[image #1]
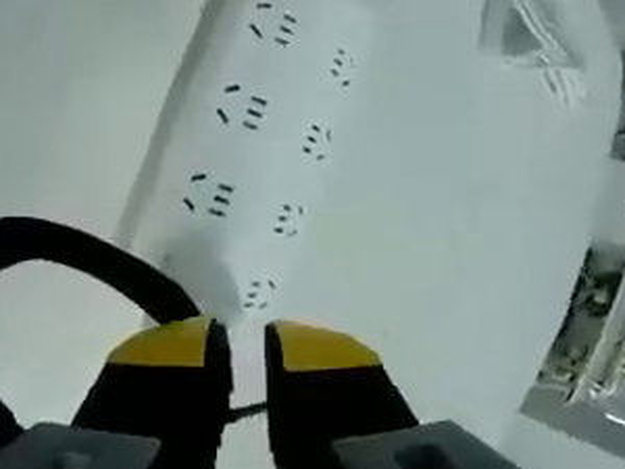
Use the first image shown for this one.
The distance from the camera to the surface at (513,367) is 77 cm.
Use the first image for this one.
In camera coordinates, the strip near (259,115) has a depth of 22 cm.
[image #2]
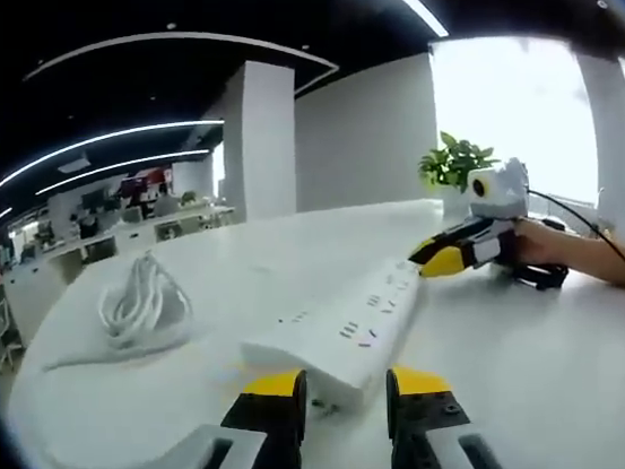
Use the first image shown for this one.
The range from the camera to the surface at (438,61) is 33 cm.
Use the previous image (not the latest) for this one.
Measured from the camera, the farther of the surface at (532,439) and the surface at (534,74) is the surface at (532,439).
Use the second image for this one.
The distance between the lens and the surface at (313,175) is 348 cm.
